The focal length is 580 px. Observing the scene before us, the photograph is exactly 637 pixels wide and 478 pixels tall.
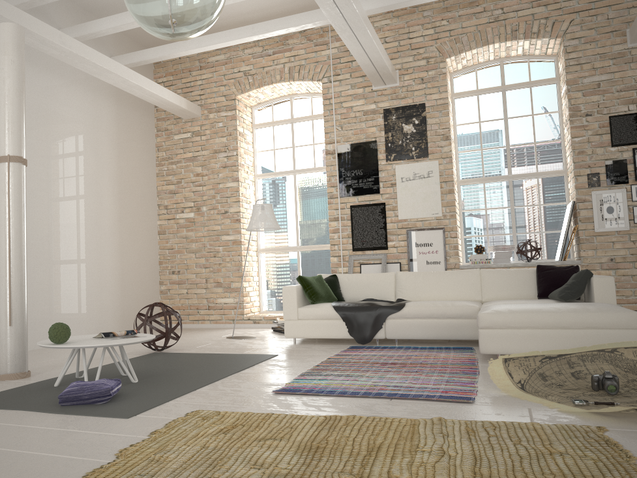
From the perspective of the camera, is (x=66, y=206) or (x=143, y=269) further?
(x=143, y=269)

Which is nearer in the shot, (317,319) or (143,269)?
(317,319)

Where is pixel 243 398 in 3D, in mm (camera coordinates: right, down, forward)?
(-486, 1036, 3747)

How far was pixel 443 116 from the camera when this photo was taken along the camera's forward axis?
27.6ft

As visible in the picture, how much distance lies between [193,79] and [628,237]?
6.68 m

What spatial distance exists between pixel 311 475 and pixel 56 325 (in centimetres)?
261

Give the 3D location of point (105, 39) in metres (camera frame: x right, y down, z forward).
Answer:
(-3.24, -3.06, 8.51)

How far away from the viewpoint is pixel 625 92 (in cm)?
784

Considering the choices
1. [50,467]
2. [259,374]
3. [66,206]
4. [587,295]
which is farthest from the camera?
[66,206]

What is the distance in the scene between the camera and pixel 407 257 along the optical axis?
8453 millimetres

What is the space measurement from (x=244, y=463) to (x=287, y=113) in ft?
26.3

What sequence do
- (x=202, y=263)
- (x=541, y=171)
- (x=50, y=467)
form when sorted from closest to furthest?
1. (x=50, y=467)
2. (x=541, y=171)
3. (x=202, y=263)

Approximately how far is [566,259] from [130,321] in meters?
6.34

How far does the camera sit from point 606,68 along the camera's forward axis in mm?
7906

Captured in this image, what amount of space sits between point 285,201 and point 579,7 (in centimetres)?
484

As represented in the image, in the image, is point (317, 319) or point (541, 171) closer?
point (317, 319)

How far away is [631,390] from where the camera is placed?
12.7 feet

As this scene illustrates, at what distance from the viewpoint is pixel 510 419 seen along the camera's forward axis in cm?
319

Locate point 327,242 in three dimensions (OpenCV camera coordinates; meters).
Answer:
(0.14, 0.05, 9.52)

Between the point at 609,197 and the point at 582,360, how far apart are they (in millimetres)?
4267

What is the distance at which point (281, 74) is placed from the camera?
9129 millimetres

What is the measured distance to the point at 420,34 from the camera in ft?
28.1

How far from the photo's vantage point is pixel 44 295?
273 inches
